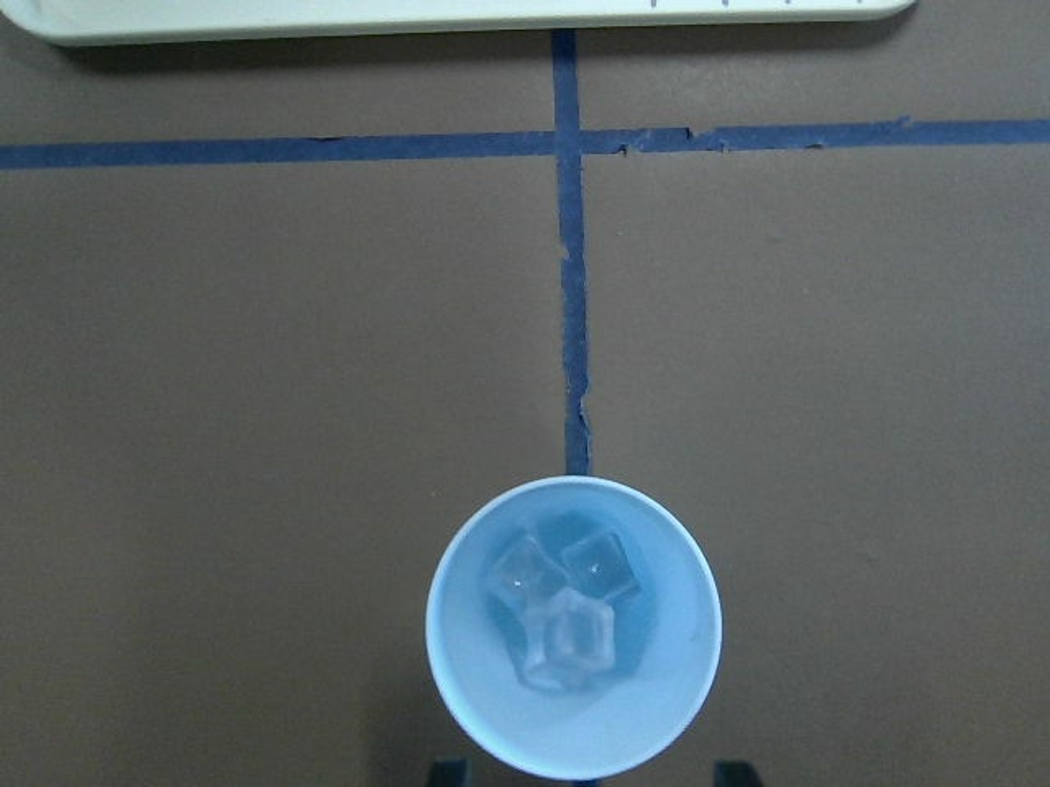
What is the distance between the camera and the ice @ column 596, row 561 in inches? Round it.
11 inches
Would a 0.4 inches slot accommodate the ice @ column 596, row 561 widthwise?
no
